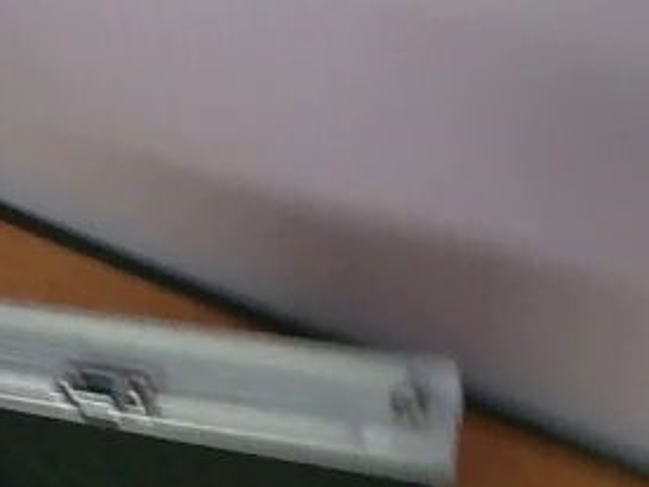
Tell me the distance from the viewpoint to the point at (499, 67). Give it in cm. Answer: 34.5 centimeters
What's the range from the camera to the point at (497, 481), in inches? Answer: 20.4 inches
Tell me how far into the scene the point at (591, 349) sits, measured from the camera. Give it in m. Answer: 0.460 meters
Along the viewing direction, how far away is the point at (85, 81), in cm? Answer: 48.1 centimeters
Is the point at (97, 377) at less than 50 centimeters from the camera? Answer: yes
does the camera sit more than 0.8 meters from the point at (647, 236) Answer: no
